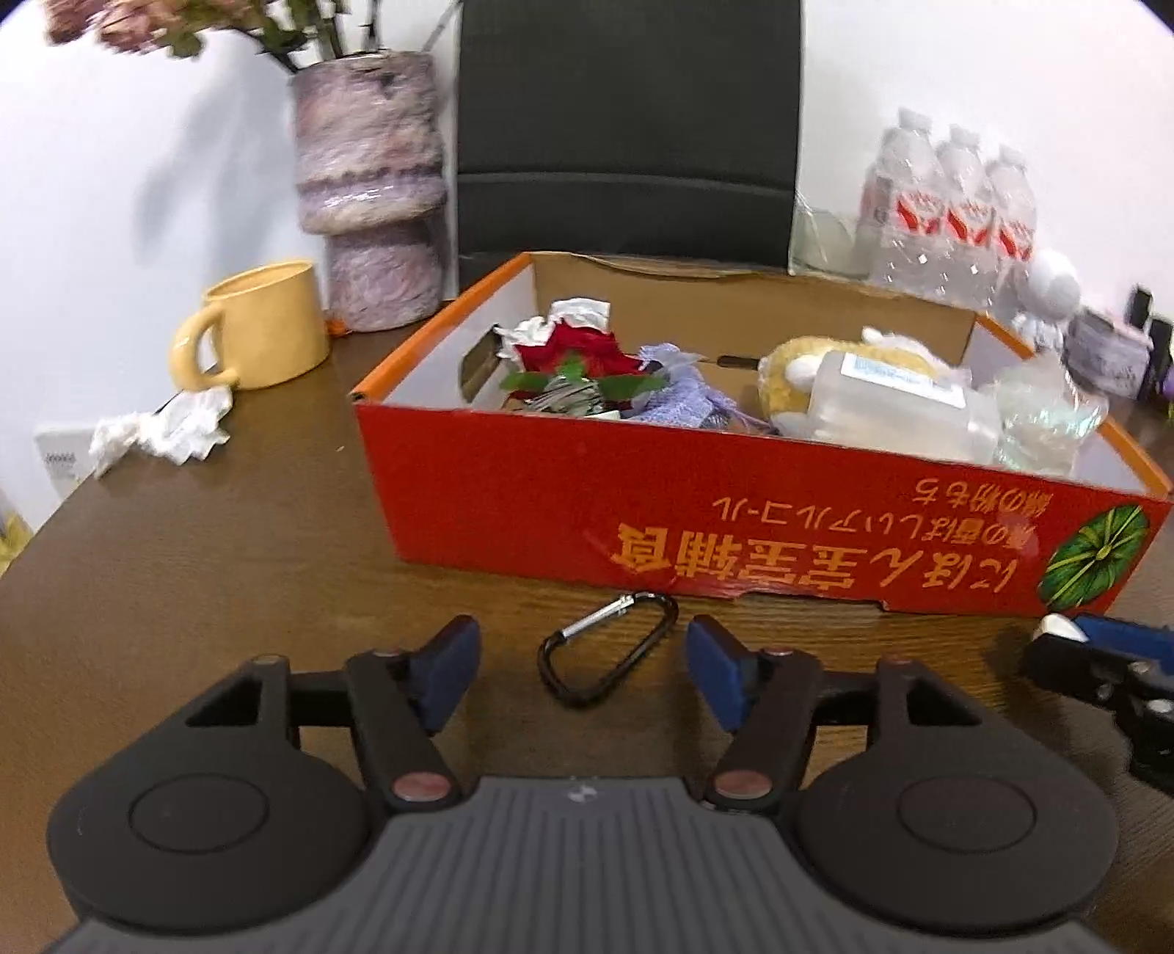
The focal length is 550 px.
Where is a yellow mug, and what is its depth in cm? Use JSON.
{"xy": [263, 319], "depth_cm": 32.7}
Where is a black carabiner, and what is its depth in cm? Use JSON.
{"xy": [572, 697], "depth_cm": 15.9}
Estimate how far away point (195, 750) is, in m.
0.055
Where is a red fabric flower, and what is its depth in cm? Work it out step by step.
Position in the image: (601, 356)
Opposite edges: (531, 345), (636, 358)
Size in the image = √((636 - 531)² + (358 - 345)²) = 106 px
Real size ≈ 4.8 cm
Distance = focal length × real size / size in the image = 550 × 4.8 / 106 = 24.9 cm
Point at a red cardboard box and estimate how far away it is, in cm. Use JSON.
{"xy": [621, 505], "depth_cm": 17.2}
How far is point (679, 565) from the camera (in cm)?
18.4
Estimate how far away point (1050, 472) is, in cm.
18.2
